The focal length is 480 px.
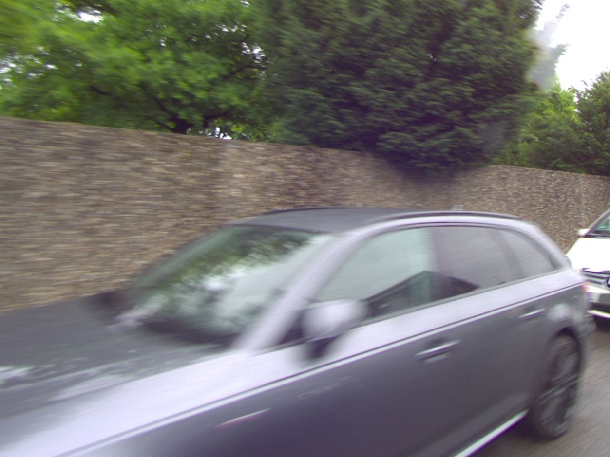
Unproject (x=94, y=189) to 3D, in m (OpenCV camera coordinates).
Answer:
(-2.22, -0.41, 5.43)

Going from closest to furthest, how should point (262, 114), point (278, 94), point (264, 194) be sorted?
point (264, 194), point (278, 94), point (262, 114)

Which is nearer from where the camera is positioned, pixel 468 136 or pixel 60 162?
pixel 60 162

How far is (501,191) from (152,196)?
7.08 meters

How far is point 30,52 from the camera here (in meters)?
5.26

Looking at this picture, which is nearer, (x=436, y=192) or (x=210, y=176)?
(x=210, y=176)

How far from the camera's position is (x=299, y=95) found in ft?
23.6

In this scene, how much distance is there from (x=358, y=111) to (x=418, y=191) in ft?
6.26

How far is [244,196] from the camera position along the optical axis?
6.41 meters

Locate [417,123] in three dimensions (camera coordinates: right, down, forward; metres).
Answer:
(1.77, -1.59, 7.41)

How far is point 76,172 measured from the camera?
5.32 m

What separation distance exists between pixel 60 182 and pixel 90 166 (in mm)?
337

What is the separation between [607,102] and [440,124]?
919 cm

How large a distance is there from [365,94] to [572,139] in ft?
31.2

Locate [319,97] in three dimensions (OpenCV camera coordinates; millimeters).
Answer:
(271, -2242, 8508)

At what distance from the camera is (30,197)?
5116 millimetres

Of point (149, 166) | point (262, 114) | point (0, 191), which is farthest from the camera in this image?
point (262, 114)

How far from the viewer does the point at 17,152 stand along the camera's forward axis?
5052mm

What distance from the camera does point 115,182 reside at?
555cm

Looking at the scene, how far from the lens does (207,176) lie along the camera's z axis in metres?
6.15

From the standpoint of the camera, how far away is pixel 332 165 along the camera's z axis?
23.8 ft

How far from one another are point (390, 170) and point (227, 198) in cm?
298

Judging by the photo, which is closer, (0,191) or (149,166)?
(0,191)
